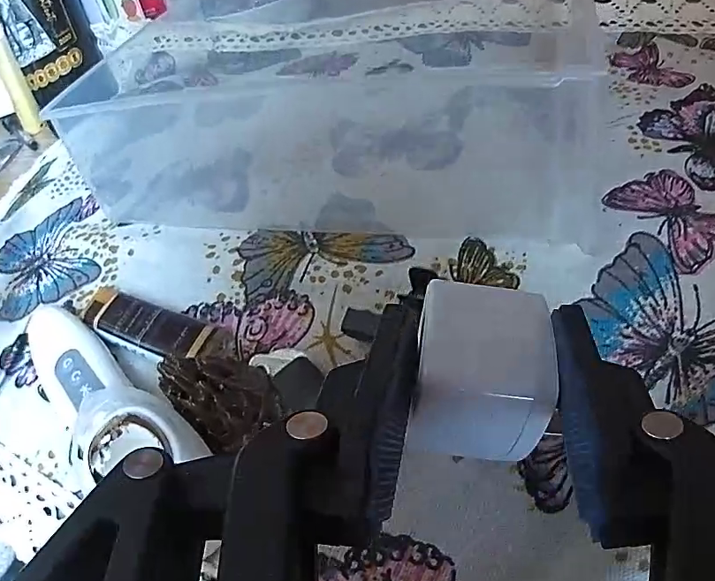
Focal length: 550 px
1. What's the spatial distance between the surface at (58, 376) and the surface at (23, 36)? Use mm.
About 307 mm.
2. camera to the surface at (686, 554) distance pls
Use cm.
About 5.1 cm.
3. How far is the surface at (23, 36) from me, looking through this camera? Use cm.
About 34.1 cm.
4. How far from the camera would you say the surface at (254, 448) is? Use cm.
About 8.2 cm.
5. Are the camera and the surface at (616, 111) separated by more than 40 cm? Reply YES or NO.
NO.
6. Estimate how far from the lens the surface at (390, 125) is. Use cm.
About 17.8 cm.
